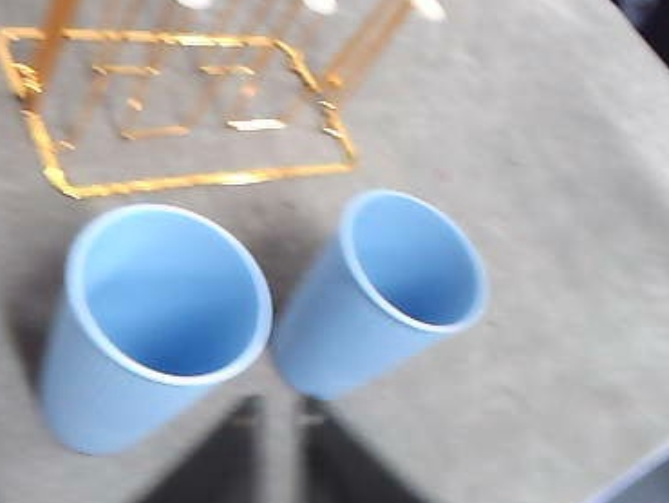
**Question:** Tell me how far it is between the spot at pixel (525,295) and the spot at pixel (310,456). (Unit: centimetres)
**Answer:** 50.9 centimetres

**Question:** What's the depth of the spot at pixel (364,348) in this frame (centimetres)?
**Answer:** 40.9 centimetres

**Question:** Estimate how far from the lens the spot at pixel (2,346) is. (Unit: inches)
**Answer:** 15.4 inches

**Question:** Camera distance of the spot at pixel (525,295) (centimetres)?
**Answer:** 60.4 centimetres

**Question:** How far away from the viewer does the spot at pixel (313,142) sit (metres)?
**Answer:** 0.587 metres

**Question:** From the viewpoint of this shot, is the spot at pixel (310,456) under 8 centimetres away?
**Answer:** no

